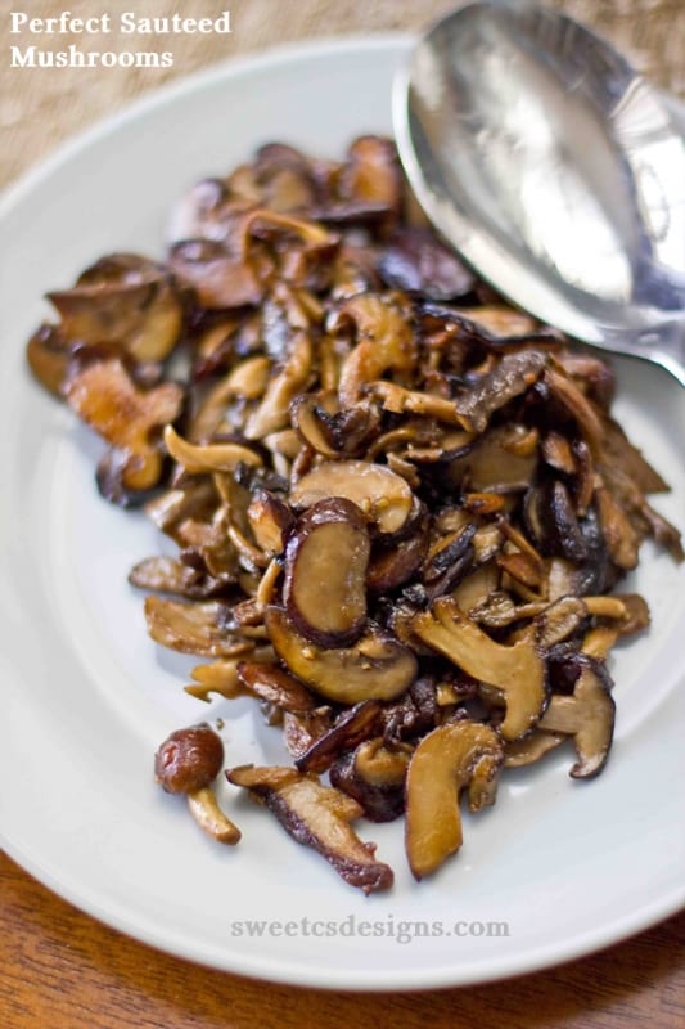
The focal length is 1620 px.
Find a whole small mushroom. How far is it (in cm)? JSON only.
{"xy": [195, 777], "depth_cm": 36.1}
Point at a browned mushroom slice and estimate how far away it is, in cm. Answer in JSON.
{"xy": [318, 821], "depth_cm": 35.3}
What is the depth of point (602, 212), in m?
0.446
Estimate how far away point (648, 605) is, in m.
0.390
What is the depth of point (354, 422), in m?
0.384
